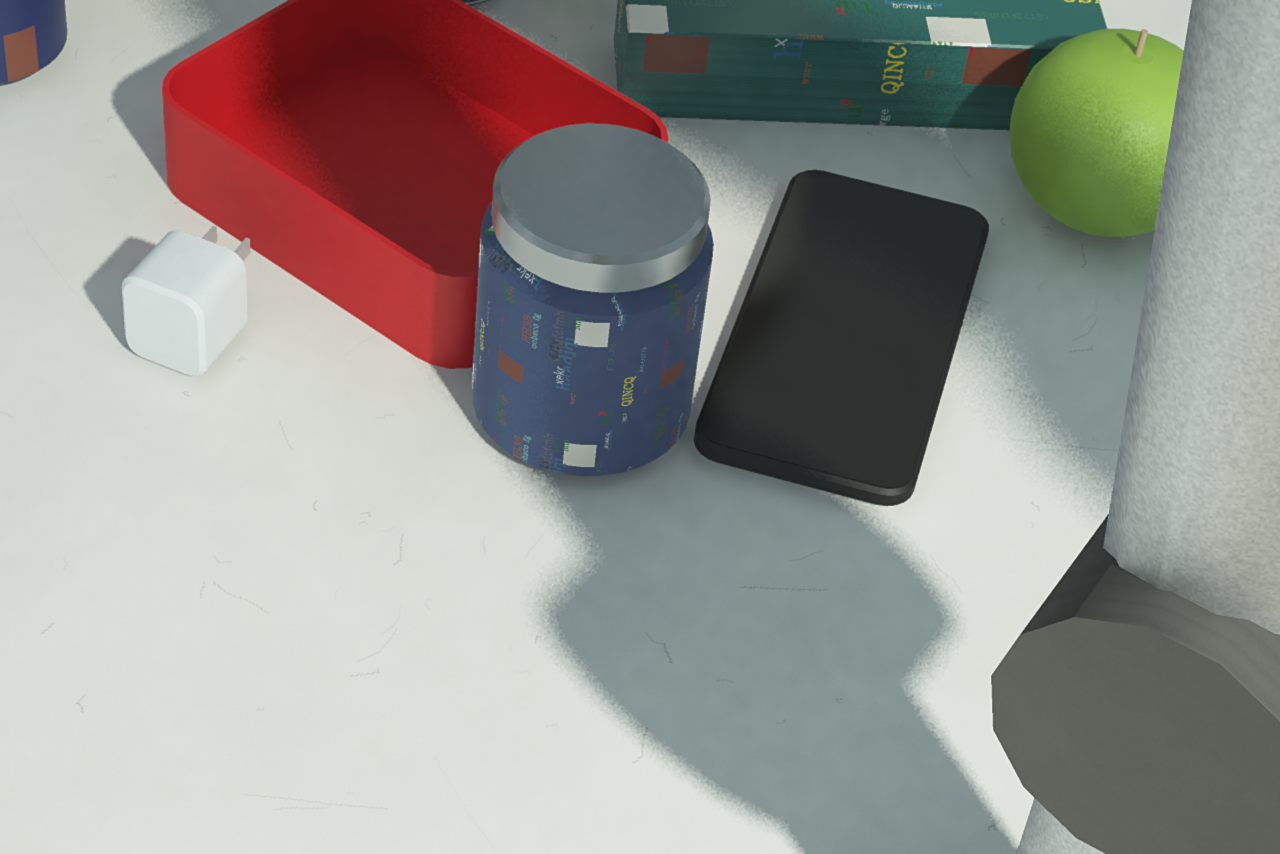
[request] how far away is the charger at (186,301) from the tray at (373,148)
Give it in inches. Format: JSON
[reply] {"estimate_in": 5.4}
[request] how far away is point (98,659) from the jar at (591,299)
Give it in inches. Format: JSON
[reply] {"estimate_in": 7.2}
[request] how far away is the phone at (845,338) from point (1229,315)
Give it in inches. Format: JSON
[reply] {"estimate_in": 15.8}
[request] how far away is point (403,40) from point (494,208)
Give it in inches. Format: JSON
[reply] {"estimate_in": 8.2}
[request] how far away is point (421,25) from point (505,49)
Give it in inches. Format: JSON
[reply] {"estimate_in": 1.7}
